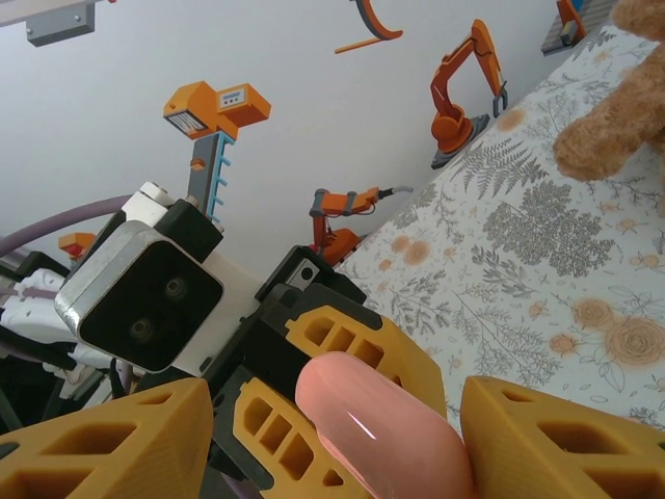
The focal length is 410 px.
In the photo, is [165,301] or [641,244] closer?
[165,301]

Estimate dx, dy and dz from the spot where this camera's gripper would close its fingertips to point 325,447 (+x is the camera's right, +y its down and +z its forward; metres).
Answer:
(-0.003, 0.025, 0.028)

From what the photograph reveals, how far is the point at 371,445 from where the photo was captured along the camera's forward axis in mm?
86

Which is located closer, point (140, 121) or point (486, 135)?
point (140, 121)

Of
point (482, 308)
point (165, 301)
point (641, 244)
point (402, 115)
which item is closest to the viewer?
point (165, 301)

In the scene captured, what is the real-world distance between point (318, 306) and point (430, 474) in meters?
0.085

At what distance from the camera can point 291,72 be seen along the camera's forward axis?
0.582 m

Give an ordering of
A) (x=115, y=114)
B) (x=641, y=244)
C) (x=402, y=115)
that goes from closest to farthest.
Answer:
(x=641, y=244) → (x=115, y=114) → (x=402, y=115)

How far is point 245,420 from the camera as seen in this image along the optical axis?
5.72 inches

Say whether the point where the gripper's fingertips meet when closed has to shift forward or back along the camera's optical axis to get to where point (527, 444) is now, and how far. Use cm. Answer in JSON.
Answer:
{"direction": "back", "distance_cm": 2.9}

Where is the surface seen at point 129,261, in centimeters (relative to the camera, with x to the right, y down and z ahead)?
(-6.7, 0.4, 13.4)

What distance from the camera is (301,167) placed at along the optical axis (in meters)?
0.662

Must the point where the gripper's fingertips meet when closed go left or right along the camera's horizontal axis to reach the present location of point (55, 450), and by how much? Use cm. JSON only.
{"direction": "left", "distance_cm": 4.5}

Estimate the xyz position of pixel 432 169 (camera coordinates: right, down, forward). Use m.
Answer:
(0.176, -0.139, 0.725)

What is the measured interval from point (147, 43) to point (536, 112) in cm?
53.1

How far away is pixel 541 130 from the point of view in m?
0.542

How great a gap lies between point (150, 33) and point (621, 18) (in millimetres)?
529

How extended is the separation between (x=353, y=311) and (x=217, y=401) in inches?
2.66

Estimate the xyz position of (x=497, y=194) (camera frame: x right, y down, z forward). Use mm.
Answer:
(214, -70, 535)

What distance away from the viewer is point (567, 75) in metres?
0.566

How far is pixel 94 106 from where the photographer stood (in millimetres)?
547

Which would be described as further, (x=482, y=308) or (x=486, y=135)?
(x=486, y=135)

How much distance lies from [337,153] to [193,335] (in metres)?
0.538

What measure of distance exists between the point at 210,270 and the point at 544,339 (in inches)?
13.62

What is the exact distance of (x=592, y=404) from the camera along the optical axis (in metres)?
0.336

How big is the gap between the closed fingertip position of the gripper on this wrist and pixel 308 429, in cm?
4.7

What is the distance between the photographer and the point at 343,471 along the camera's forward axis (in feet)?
0.394
